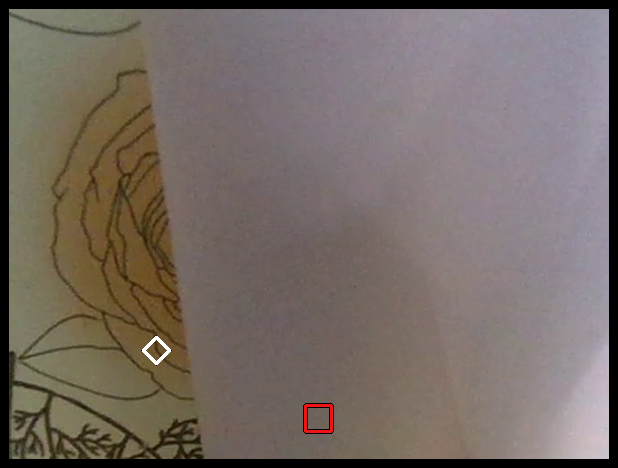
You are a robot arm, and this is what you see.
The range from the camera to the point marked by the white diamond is 7.7 cm.
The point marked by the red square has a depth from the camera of 7.6 cm.
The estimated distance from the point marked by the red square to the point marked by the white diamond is 2.1 cm.
